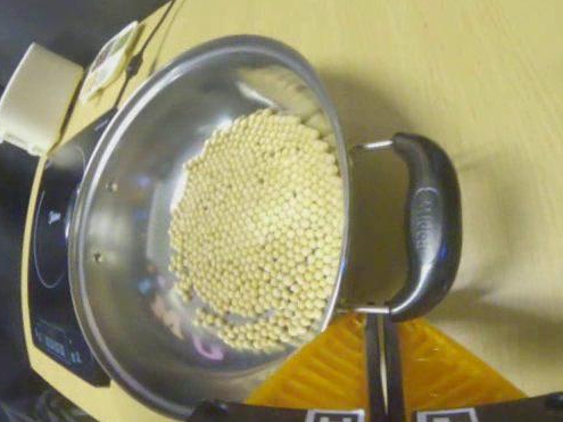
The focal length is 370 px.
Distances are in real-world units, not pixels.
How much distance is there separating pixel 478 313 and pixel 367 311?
0.253 feet

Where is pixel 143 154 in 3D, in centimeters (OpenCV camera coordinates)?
(-12.2, -5.1, 30.2)

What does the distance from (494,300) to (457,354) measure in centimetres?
8.0

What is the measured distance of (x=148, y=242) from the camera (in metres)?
0.31

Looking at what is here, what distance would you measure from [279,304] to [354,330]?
10.7 centimetres

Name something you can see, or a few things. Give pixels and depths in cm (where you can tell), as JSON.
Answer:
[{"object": "induction cooktop", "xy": [49, 242]}, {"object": "pot", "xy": [180, 220], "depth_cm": 30.2}]

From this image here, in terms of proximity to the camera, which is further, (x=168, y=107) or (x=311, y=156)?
(x=168, y=107)

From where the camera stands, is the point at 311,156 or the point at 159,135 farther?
the point at 159,135

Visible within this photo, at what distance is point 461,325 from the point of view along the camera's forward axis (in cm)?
16.5

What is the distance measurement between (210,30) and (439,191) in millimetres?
420

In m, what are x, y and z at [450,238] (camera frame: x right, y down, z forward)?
(0.056, 0.012, 0.113)

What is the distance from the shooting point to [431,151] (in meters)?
0.12

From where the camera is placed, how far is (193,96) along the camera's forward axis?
0.897ft

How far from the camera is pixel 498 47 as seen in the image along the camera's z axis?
7.24 inches

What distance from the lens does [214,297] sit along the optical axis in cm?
26.0

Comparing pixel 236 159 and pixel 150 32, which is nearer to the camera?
pixel 236 159

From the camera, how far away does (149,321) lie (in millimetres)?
280

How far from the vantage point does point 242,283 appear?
247mm
